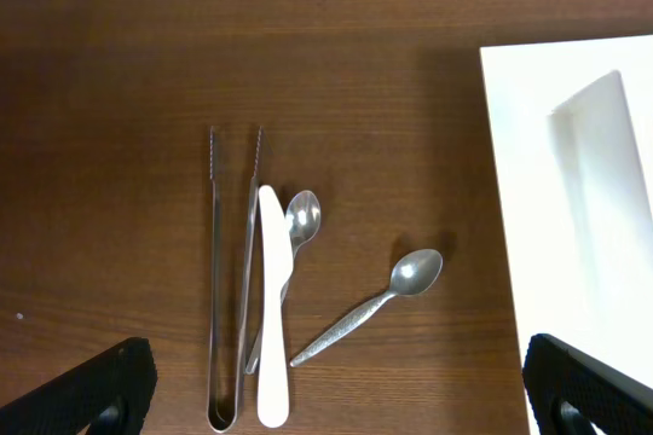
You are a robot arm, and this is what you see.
Question: Would the gripper still be short of the spoon at (417, 267) after advancing 7 cm in the direction it points? Yes or no?
Answer: Yes.

Question: Tell me which way, left or right, the TCP should go for the spoon at (417, 267).
Answer: right

Question: Robot, how far are your fingertips from the white plastic utensil at (277, 248) in centimetres? Number only.
Answer: 21.1

